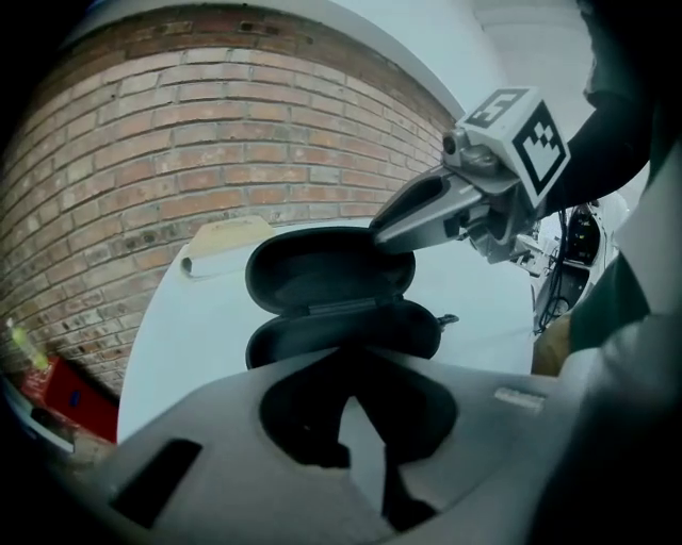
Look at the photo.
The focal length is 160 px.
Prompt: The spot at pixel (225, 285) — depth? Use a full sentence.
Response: The spot at pixel (225, 285) lies at roughly 201 mm from the camera.

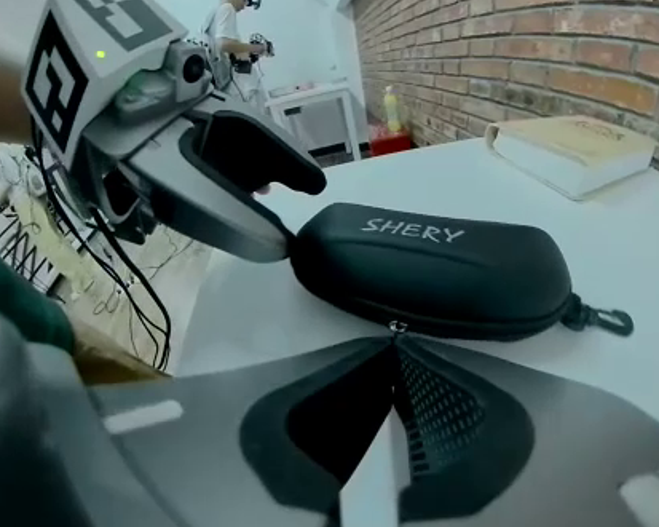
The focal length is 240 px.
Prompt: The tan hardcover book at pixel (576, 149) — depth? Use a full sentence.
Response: The tan hardcover book at pixel (576, 149) lies at roughly 142 mm from the camera.

